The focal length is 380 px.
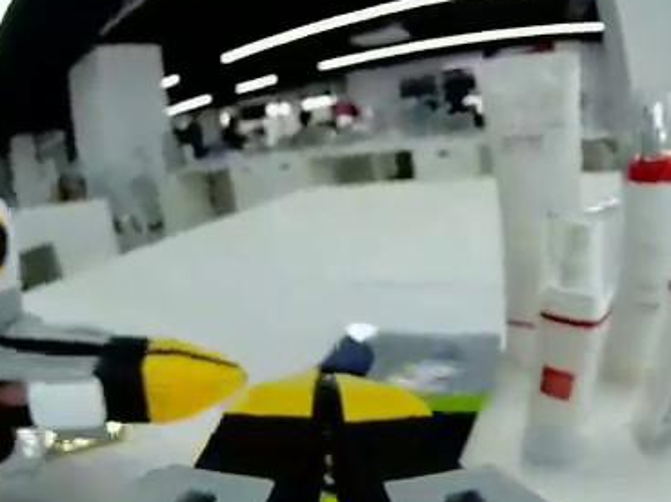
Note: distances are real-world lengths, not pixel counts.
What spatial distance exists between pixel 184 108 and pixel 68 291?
15.744ft

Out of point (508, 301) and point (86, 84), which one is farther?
point (86, 84)

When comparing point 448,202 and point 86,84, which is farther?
point 86,84

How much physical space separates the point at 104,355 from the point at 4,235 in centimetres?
7.5

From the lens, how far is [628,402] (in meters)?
0.17

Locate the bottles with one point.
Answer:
(664, 299)

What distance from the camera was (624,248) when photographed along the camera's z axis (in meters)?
0.16

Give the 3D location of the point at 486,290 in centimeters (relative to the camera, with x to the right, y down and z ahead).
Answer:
(15.1, 4.2, 36.7)

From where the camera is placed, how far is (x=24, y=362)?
0.12m

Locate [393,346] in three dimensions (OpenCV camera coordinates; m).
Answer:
(0.046, 0.077, 0.299)

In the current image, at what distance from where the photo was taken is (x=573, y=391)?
13.0cm

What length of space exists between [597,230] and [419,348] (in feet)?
0.64

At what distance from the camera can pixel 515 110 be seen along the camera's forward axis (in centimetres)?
18.1

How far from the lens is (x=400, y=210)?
2.555 feet

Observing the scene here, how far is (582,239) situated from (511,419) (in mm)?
131

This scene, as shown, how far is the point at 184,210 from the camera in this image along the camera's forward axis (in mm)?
3635

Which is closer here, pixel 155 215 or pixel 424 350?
pixel 424 350

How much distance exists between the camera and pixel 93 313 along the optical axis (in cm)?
41.4
